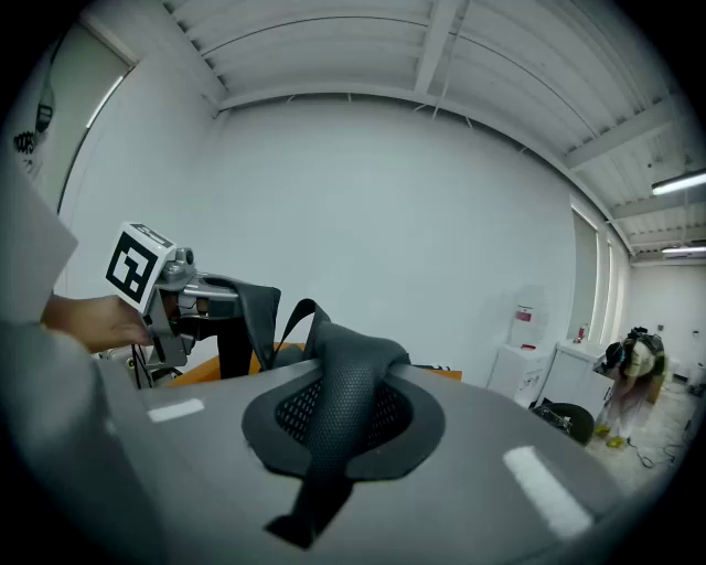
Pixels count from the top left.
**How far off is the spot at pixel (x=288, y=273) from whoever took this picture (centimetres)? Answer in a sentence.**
Along the camera's viewing axis, the spot at pixel (x=288, y=273) is 110.6 cm out.

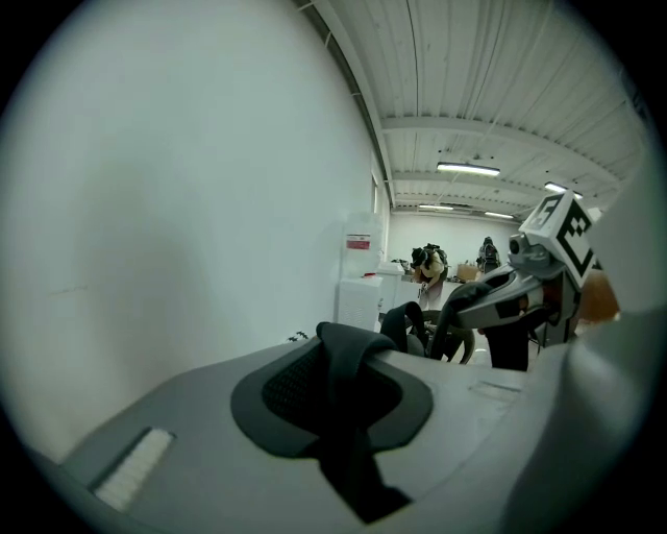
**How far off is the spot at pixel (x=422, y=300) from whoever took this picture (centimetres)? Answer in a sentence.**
Along the camera's viewing axis, the spot at pixel (x=422, y=300) is 205.1 cm out.

